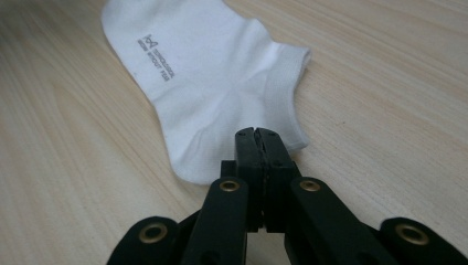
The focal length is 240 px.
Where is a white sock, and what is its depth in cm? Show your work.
Position in the image: (216, 75)
Edges: (147, 96), (286, 44)
Apparent size = √((286 - 147)² + (96 - 44)²) = 148 px
Actual size ≈ 8.6 cm
Distance from the camera = focal length · actual size / apparent size = 240 · 8.6 / 148 = 13.9 cm
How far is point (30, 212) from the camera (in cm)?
11.7
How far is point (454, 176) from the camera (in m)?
0.104
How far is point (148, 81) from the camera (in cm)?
14.5
